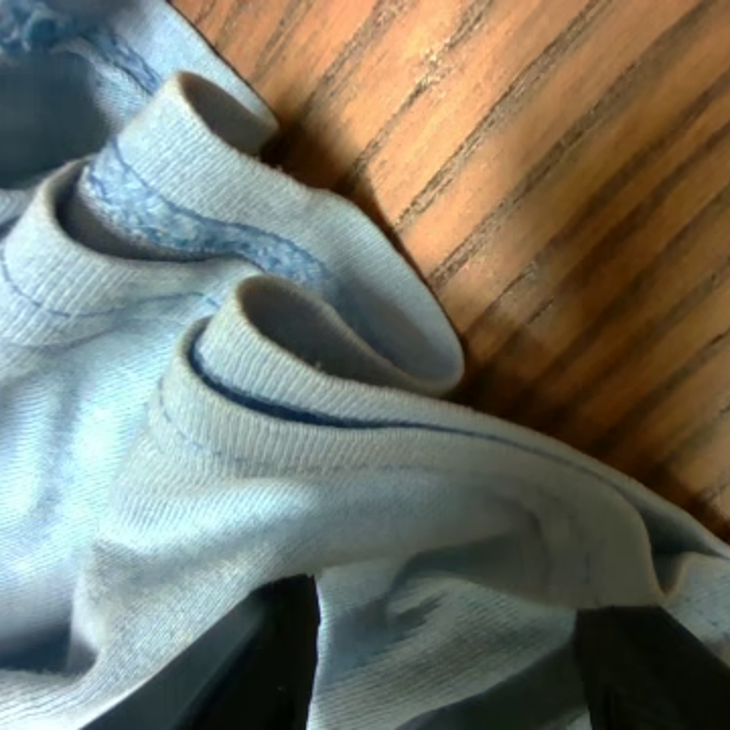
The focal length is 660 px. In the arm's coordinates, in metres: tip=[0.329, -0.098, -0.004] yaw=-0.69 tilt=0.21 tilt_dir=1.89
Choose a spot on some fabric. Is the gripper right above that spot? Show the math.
Fabric: pixel (134, 351)
Spot straight below the gripper: (444, 603)
Gap right in the picture ≈ -0.043 m
Gap up in the picture ≈ 0.037 m
Picture right, in the arm's axes = (cos(yaw), sin(yaw)) = (cos(-0.69), sin(-0.69)) = (0.771, -0.637)
Picture up, in the arm's axes = (-sin(yaw), cos(yaw)) = (0.637, 0.771)
Move = gap right × picture right + gap up × picture up = -0.043 × (0.771, -0.637) + 0.037 × (0.637, 0.771) = (-0.010, 0.056) m
Target = tip + move = (0.329, -0.098) + (-0.010, 0.056) = (0.319, -0.042) m
Distance to move = √((-0.010)² + 0.056²) = 0.057 m
Lined up (within 0.02 m)? 0.057 ≥ 0.02, so no
